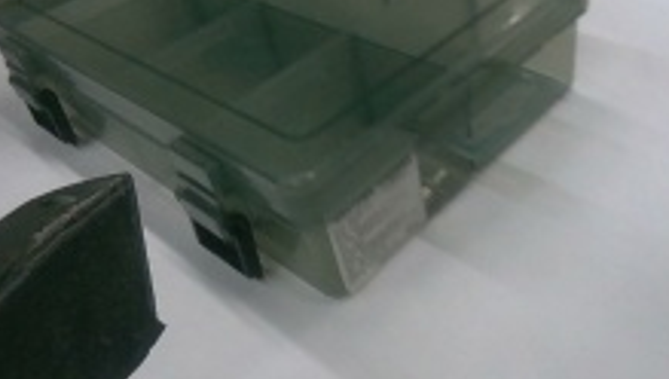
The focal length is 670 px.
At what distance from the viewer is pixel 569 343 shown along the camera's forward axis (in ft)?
0.53

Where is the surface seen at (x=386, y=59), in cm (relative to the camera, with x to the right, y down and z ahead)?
(1.6, -4.0, 20.5)

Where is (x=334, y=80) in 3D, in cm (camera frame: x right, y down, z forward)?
(0.1, -3.2, 20.2)

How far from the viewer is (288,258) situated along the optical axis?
0.19 metres

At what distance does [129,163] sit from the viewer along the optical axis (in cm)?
26.0

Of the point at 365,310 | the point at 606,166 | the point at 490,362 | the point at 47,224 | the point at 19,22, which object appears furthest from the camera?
the point at 19,22

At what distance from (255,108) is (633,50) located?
15.5 centimetres

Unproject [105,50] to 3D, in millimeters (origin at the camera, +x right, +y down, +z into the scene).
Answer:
(-77, -48, 242)

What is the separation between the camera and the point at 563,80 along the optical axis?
231mm

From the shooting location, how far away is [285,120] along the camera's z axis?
18.9 cm

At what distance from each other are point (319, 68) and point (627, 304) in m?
0.12

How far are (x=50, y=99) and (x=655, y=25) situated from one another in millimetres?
239

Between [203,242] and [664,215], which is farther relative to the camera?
[203,242]

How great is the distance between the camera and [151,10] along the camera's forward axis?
0.890ft

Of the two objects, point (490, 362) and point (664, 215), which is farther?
point (664, 215)

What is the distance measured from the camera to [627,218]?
7.44 inches

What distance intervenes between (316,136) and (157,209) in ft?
0.27

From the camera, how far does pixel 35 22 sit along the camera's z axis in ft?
0.93

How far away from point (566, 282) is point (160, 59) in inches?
5.84

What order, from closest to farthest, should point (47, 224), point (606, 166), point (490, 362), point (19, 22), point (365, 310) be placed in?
point (47, 224) < point (490, 362) < point (365, 310) < point (606, 166) < point (19, 22)

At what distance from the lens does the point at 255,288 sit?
199 mm
